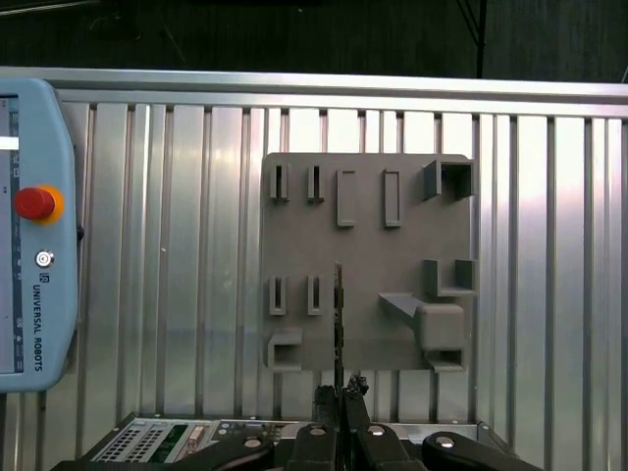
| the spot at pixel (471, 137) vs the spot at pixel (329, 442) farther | the spot at pixel (471, 137) |
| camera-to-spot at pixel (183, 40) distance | 1219 mm |
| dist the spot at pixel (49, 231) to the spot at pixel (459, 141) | 408 mm |
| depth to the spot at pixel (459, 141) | 400 mm |
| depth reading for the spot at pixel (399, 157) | 391 mm |
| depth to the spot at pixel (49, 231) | 356 mm |
